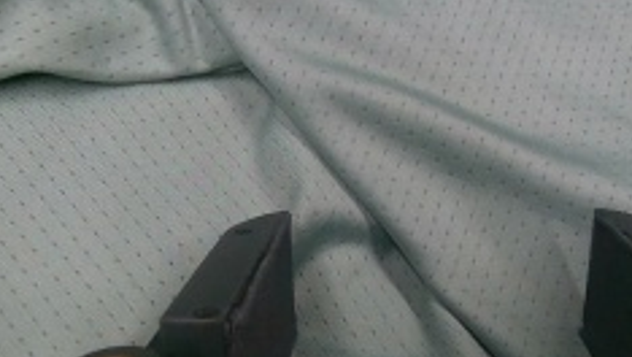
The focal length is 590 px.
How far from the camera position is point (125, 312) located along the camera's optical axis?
0.305 ft

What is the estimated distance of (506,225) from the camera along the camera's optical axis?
0.095 m

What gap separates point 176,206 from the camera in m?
0.099

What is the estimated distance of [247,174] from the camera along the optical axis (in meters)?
0.101

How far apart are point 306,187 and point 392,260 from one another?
0.061 ft

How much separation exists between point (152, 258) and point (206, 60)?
35 millimetres

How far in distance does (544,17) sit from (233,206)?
7.4 centimetres

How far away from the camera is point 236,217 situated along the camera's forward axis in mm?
98

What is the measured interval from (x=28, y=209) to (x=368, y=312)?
2.21 inches

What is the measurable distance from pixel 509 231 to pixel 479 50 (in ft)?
0.119

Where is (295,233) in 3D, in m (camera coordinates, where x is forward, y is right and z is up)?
(0.096, -0.003, -0.009)

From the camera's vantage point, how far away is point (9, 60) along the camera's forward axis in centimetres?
10.2

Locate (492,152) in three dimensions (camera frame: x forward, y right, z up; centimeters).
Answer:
(9.6, 3.0, 0.4)

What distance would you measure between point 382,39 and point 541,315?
2.12 inches

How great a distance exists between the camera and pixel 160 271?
0.095m

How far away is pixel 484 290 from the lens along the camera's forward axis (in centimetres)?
9.1

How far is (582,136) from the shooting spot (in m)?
0.104

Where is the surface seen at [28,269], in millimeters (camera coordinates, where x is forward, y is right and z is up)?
(95, -44, -14)
